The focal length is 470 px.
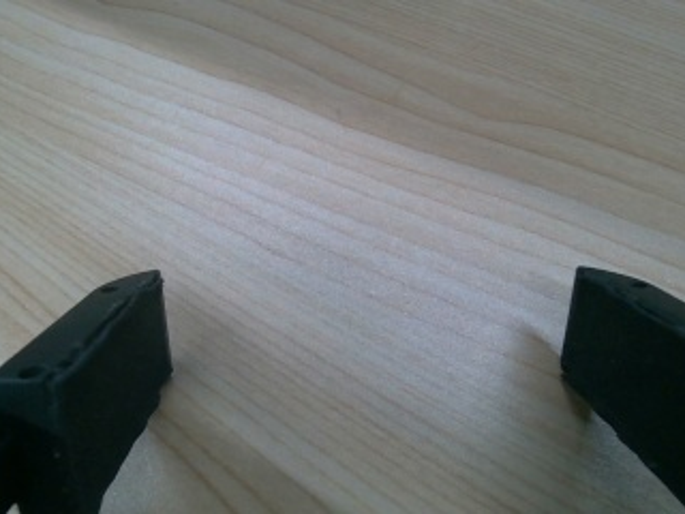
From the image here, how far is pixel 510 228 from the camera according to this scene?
118 millimetres

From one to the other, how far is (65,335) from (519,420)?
8.5cm

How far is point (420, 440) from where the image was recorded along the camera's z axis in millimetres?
94

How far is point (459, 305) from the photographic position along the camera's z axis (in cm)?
10.8

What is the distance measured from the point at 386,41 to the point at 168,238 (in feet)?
0.308

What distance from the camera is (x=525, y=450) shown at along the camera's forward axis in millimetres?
94

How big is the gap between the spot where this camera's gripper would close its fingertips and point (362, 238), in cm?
1.3

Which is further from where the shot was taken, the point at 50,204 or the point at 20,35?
the point at 20,35

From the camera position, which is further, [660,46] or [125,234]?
[660,46]

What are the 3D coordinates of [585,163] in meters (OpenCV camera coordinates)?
(0.066, -0.025, 0.129)

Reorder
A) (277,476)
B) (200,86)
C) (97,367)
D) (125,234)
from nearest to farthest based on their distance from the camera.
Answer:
(97,367) → (277,476) → (125,234) → (200,86)

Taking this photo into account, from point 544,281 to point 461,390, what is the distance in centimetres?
3.4

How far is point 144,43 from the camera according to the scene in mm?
146

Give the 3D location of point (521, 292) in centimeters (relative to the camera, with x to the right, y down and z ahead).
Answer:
(4.2, 0.8, 11.0)

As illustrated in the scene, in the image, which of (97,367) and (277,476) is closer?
(97,367)

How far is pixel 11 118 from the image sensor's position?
0.130 metres

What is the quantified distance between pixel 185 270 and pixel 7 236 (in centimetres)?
4.7

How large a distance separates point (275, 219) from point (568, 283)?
7.2 cm

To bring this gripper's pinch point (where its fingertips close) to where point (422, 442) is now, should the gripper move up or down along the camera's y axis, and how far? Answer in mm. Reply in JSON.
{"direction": "down", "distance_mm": 29}

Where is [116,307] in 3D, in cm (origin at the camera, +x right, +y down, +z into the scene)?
(-3.5, 0.8, 7.1)

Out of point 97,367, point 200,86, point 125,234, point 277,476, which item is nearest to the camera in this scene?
point 97,367

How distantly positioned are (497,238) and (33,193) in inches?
4.72

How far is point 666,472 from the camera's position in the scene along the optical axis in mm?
69

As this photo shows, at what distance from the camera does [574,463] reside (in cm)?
9.3

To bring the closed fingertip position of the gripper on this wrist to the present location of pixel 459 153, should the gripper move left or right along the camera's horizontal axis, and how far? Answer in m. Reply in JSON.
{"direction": "right", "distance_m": 0.027}

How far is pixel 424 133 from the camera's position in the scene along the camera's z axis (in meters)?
0.132

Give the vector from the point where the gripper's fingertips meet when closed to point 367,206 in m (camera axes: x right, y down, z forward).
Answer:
(0.001, -0.021, 0.007)
